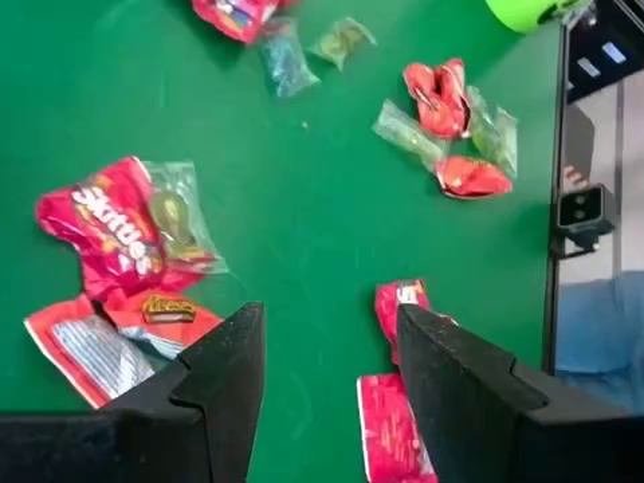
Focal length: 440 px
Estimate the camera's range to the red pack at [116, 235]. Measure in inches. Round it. 9 in
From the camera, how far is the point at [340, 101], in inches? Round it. 14 in
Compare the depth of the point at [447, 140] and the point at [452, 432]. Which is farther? the point at [447, 140]
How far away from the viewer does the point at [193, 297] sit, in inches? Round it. 10 in
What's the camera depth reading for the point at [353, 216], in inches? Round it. 13 in
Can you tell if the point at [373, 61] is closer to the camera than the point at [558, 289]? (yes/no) yes
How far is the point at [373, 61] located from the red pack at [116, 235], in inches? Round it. 11 in
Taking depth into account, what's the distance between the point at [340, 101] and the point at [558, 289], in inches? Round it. 12 in
